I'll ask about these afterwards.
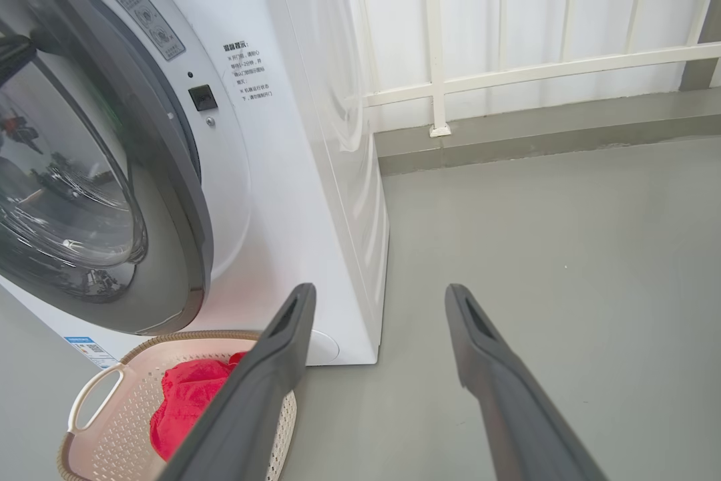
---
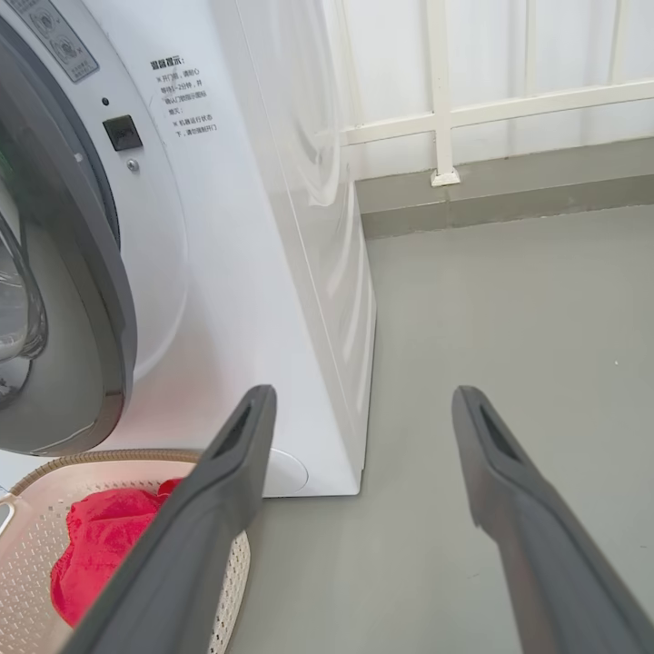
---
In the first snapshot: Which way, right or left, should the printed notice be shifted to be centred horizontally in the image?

Right.

